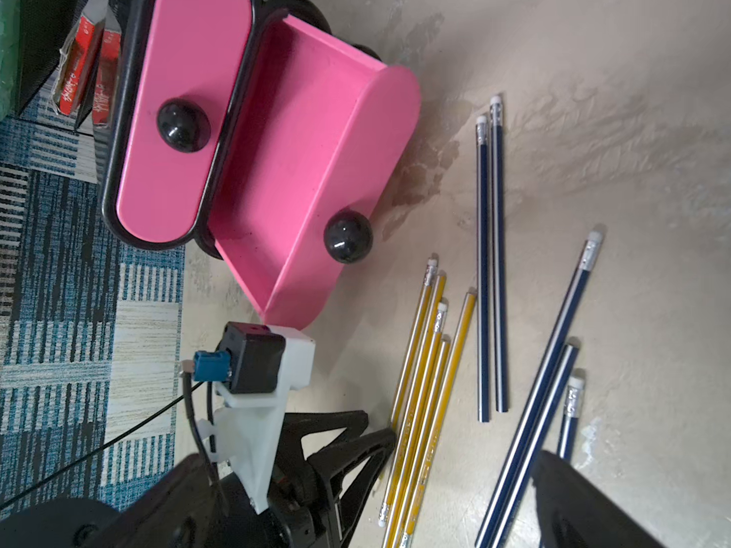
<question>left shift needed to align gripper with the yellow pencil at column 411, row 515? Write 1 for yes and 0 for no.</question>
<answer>0</answer>
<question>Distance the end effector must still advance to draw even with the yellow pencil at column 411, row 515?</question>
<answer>9.0 cm</answer>
